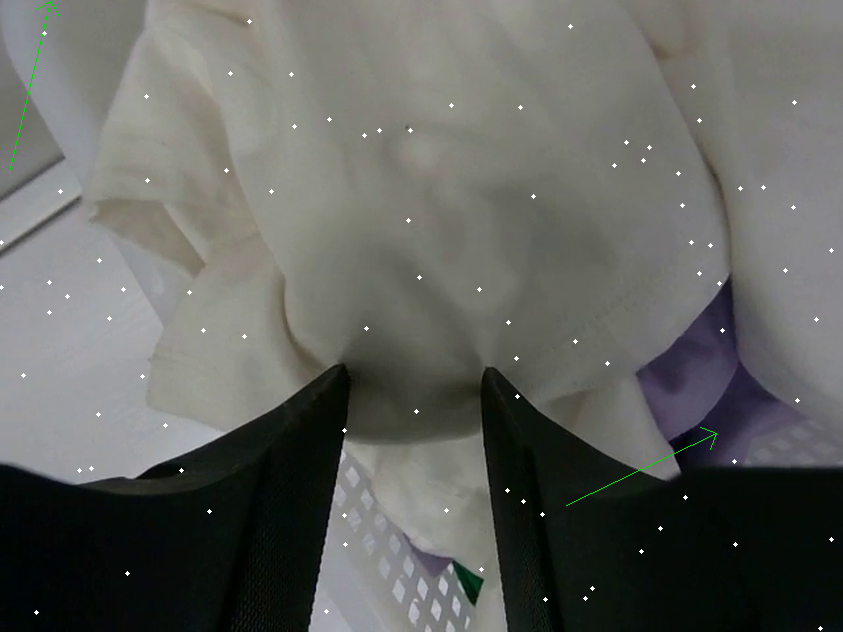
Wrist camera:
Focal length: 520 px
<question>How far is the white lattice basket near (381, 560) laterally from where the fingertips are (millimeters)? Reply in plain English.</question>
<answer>The arm's lateral step to align the jaws with the white lattice basket near (381, 560) is 12 mm to the left.</answer>
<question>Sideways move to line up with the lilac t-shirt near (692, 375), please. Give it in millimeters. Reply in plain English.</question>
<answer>Relative to the jaws, the side-to-side position of the lilac t-shirt near (692, 375) is 97 mm to the right.</answer>
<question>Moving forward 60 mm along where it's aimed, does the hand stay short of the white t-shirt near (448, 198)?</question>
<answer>no</answer>
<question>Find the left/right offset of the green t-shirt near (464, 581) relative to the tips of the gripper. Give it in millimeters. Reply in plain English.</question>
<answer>For the fingers to line up with the green t-shirt near (464, 581), the hand should shift 19 mm to the right.</answer>
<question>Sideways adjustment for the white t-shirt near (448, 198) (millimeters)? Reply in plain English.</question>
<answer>Centering the tool tip on the white t-shirt near (448, 198) calls for a sideways translation of 10 mm to the right.</answer>
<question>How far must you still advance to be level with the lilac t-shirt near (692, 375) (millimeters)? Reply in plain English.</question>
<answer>The remaining forward travel before the fingers are even with the lilac t-shirt near (692, 375) is 19 mm.</answer>
